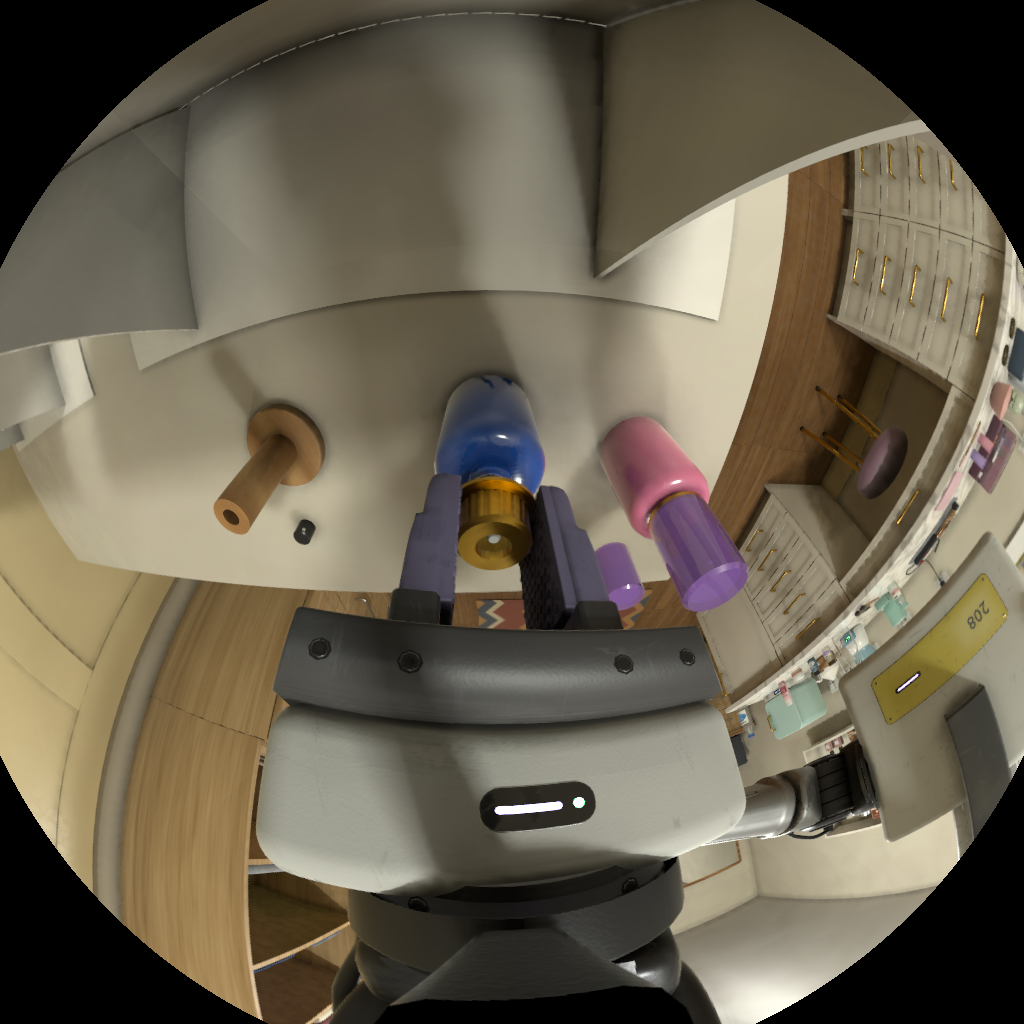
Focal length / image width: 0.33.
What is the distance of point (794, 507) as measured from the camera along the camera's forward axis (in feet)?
4.02

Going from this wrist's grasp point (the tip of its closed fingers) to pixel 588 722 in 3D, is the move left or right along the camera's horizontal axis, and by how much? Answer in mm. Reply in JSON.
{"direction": "right", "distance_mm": 22}

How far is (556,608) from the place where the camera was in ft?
0.29

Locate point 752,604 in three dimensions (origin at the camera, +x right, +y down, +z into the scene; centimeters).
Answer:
(123.8, 47.6, 141.2)

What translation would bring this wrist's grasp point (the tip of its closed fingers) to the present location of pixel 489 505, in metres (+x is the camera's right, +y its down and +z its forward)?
(0.000, -0.005, -0.015)

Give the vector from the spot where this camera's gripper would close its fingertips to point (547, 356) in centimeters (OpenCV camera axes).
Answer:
(2.8, -9.2, 5.2)

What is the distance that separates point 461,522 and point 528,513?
28mm

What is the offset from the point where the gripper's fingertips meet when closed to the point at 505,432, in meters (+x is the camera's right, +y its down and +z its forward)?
(0.005, -0.036, 0.008)

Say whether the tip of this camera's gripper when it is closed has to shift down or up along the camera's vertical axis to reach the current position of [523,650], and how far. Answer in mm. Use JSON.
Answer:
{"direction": "down", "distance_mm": 25}

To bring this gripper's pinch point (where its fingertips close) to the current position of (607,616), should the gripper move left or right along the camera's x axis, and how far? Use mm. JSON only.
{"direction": "right", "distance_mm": 31}

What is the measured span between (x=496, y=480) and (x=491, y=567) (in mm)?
33

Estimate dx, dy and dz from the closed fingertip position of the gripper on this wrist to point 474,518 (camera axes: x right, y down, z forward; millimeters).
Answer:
(-5, 0, -18)

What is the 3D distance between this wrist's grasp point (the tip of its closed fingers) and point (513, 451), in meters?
0.03

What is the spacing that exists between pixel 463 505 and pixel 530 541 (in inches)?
1.08

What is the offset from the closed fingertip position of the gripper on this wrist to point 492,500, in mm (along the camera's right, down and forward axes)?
(1, -7, -13)

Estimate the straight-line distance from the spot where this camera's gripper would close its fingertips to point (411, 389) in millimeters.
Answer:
109

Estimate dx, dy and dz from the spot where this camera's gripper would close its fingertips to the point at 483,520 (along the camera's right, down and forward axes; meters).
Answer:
(-0.002, 0.000, -0.019)

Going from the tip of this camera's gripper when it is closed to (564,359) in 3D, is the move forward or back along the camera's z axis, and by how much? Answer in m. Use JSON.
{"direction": "forward", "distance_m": 0.053}

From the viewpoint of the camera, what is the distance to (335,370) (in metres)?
0.17

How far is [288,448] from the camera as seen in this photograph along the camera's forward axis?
188 mm
